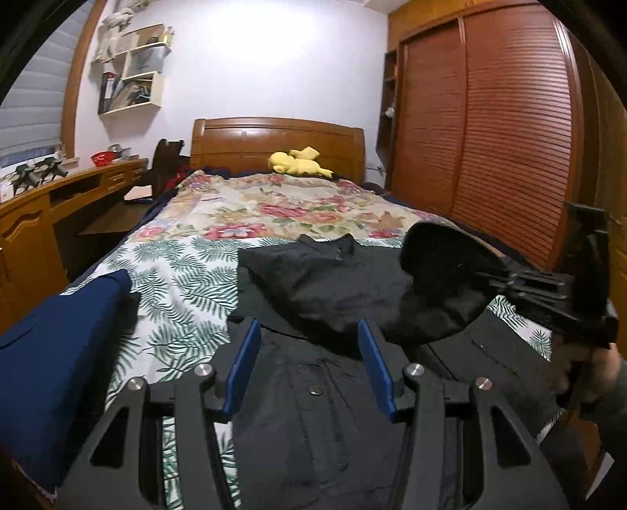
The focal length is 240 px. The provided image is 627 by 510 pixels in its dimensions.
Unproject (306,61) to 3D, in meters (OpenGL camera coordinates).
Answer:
(-0.045, 1.763, -1.576)

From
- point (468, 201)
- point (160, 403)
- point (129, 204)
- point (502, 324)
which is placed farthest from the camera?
point (129, 204)

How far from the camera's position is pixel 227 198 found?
1.22m

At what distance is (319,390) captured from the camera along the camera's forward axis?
25.1 centimetres

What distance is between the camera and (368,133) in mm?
2012

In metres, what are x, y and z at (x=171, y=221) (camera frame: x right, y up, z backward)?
(-0.557, 0.156, -0.833)

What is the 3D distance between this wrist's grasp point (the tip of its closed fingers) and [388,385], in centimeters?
6.4

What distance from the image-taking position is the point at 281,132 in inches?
69.81

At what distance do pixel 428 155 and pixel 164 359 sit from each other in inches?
65.24

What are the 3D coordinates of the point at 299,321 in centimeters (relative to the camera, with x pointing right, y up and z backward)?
(-1.9, -9.5, -36.6)

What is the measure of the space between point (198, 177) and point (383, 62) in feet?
6.69

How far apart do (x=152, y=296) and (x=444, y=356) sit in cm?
53.1

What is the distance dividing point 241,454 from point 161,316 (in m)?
0.28

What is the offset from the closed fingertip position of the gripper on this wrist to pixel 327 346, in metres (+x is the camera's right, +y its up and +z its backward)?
(0.024, -0.089, -0.201)

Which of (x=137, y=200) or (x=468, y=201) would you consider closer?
(x=468, y=201)

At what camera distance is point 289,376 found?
268mm

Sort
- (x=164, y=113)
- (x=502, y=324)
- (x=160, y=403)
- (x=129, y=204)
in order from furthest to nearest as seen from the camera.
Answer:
(x=164, y=113) > (x=129, y=204) > (x=502, y=324) > (x=160, y=403)

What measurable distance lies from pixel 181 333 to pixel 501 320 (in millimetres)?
617

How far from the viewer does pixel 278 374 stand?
26.9 cm

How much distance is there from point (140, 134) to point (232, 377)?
2.35 m

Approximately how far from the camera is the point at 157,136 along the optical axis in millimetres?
1560

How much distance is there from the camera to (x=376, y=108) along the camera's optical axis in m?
1.91

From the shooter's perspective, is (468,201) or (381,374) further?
(468,201)

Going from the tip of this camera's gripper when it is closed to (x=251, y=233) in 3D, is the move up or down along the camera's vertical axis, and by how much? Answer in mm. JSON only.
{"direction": "up", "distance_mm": 126}

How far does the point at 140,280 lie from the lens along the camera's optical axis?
0.45 meters

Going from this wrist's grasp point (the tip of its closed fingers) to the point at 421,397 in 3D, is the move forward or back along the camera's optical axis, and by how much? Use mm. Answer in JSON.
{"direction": "back", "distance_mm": 68}
